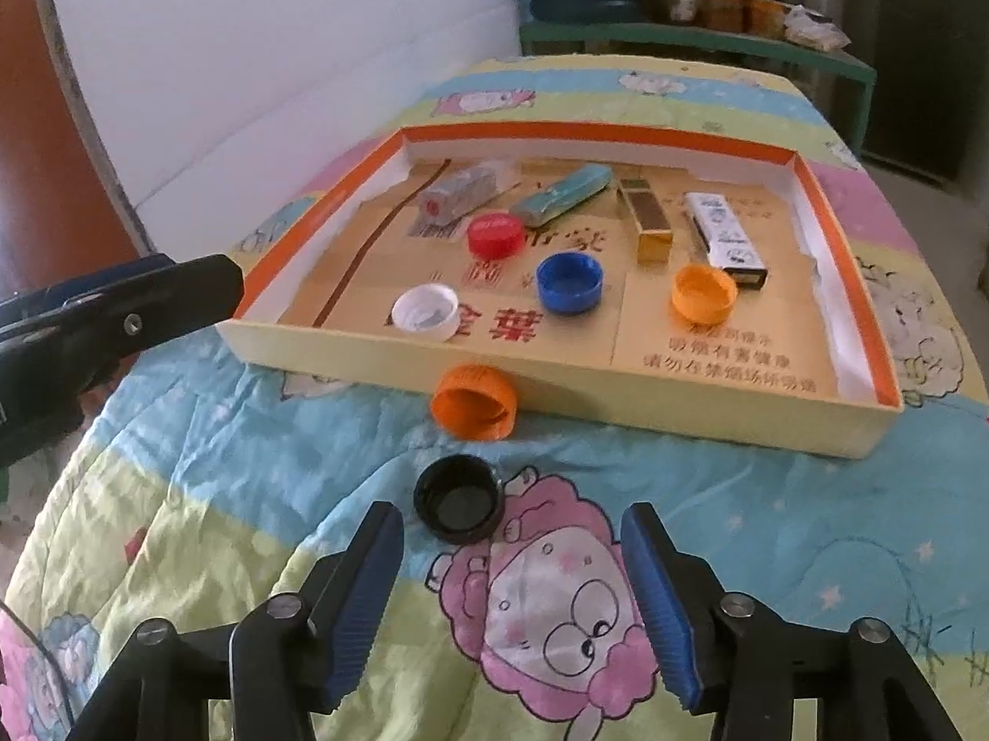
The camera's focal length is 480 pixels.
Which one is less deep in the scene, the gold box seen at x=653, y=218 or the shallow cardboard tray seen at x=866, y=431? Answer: Should be the shallow cardboard tray.
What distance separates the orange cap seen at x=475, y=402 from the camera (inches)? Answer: The camera is 6.9 in from the orange cap seen at x=475, y=402.
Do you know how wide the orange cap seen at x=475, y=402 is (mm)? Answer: It measures about 31 mm.
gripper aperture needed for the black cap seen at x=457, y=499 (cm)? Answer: About 2.9 cm, judging by the image.
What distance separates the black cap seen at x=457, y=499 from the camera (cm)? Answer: It's about 15.7 cm away.
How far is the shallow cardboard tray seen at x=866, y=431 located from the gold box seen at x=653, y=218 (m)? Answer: Around 0.143 m.
